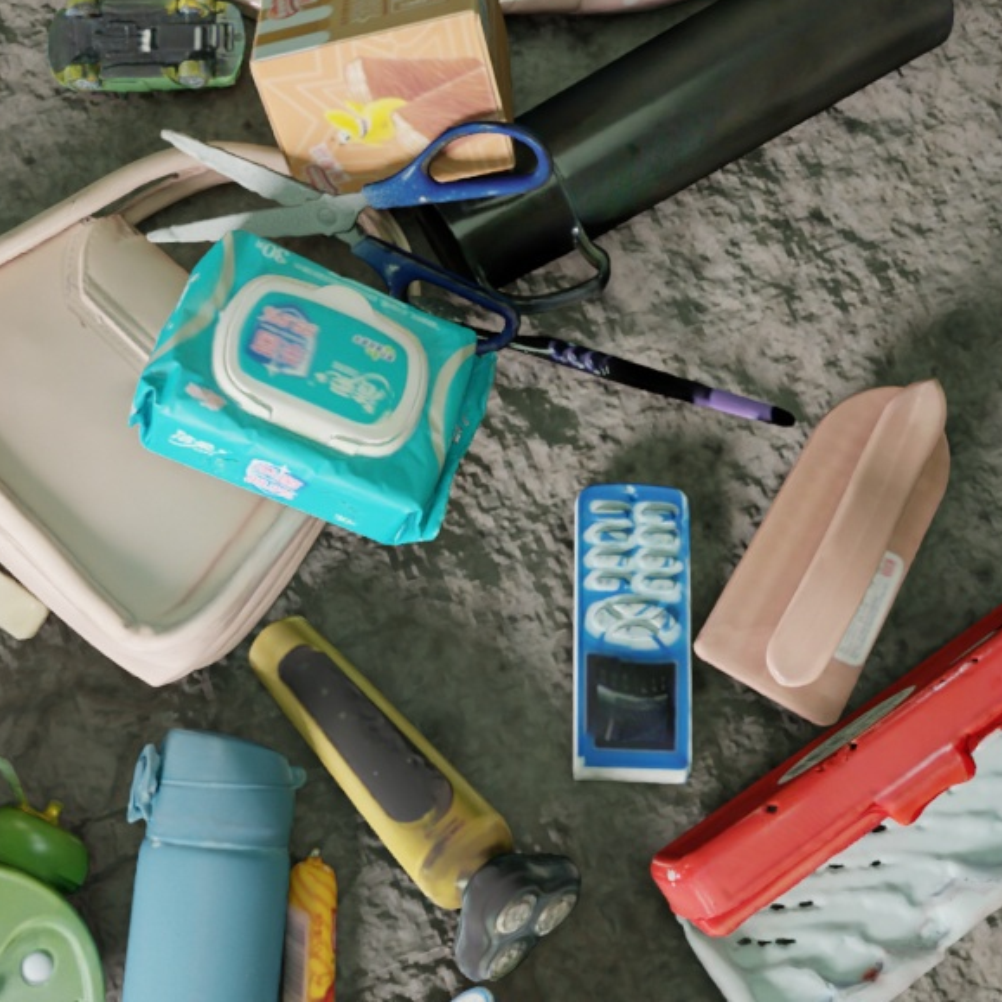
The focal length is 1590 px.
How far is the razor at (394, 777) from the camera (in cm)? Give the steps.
Opposite edges: (293, 616), (526, 957)
Actual size across the view ~ 16.9 cm
Size in pixels = sqrt((526 - 293)**2 + (957 - 616)**2) = 413 px
Depth = focal length * actual size / size in pixels = 1590 * 16.9 / 413 = 65.1 cm
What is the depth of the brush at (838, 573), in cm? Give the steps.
Opposite edges: (938, 381), (763, 696)
Actual size across the view ~ 14.9 cm
Size in pixels = sqrt((938 - 763)**2 + (696 - 381)**2) = 360 px
Depth = focal length * actual size / size in pixels = 1590 * 14.9 / 360 = 65.8 cm
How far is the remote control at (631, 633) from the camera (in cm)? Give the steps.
Opposite edges: (631, 484), (631, 781)
Actual size across the view ~ 12.7 cm
Size in pixels = 781 - 484 = 297 px
Depth = focal length * actual size / size in pixels = 1590 * 12.7 / 297 = 68.0 cm
